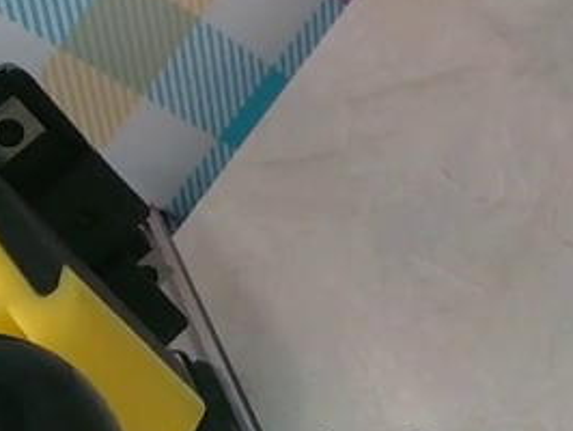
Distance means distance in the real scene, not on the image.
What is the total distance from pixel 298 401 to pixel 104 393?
0.456m

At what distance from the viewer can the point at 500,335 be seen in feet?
1.526

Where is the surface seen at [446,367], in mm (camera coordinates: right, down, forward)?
(92, 87, 484)

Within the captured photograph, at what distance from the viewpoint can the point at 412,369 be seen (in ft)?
1.650

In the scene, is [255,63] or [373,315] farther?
[255,63]

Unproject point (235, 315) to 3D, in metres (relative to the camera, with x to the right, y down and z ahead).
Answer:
(-0.038, 0.076, 0.657)

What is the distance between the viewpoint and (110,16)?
71.6 centimetres

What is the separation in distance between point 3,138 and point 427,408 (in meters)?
0.359

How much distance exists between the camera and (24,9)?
0.688 metres

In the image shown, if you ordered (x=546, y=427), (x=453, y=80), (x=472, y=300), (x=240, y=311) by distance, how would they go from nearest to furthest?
(x=546, y=427), (x=472, y=300), (x=453, y=80), (x=240, y=311)

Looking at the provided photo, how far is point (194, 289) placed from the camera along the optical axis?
0.714 metres

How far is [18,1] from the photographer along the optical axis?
2.239 feet

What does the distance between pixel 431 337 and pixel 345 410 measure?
75 millimetres

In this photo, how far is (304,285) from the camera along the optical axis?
611 mm

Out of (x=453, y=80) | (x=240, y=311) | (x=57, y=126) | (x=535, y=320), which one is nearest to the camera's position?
(x=57, y=126)

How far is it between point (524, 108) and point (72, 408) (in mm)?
470

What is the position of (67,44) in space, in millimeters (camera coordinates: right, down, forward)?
(-182, -143, 715)

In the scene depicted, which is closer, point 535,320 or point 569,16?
point 535,320

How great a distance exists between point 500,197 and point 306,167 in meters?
0.200

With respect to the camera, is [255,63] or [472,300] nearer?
[472,300]

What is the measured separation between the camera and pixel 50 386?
9.2cm

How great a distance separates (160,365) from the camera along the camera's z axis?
0.131 metres

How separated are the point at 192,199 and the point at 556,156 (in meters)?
0.431
